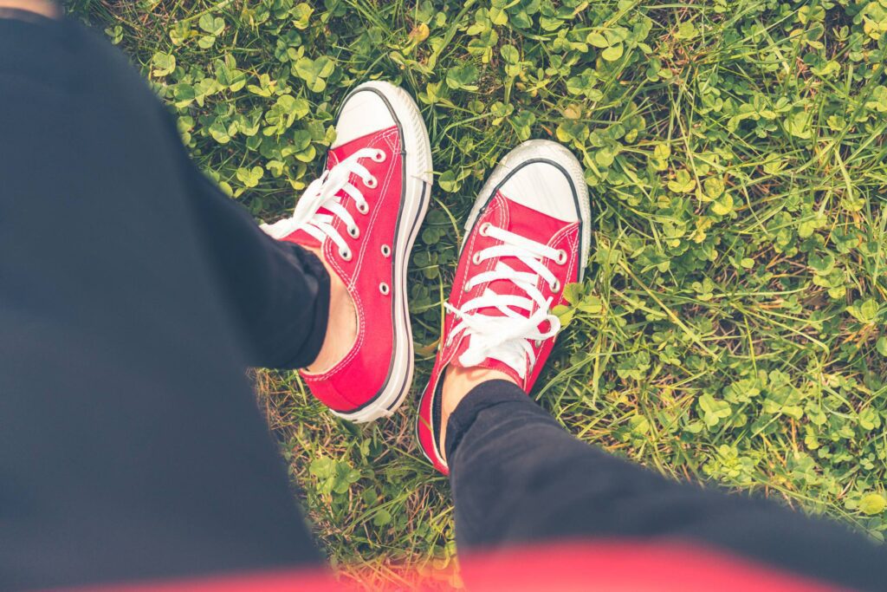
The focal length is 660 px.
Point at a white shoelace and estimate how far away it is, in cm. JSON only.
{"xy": [512, 322], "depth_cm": 50.0}
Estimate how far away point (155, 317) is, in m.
0.282
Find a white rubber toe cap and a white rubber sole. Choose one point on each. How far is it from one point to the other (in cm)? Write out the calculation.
White rubber toe cap: pixel (543, 185), depth ≈ 50.9 cm
White rubber sole: pixel (402, 247), depth ≈ 50.4 cm
Difference in the image plane ≈ 11.8 cm
Depth difference = 50.9 − 50.4 = 0.5 cm
Straight-line distance = √(difference in the image plane² + depth difference²) = √(11.8² + 0.5²) = 11.8 cm
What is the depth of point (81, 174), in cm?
28.3
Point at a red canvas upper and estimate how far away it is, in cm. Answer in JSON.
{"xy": [365, 275], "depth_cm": 47.9}
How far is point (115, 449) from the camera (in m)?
0.272
